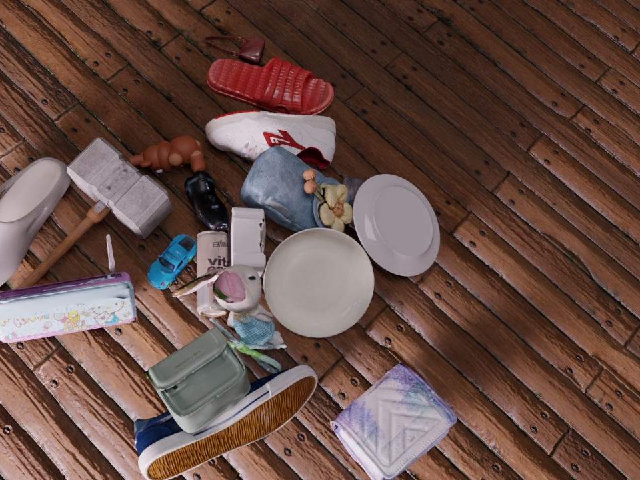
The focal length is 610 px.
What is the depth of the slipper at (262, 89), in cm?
116.4
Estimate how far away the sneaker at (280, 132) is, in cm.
110.3
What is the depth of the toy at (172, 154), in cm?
108.6
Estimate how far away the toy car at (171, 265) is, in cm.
103.0
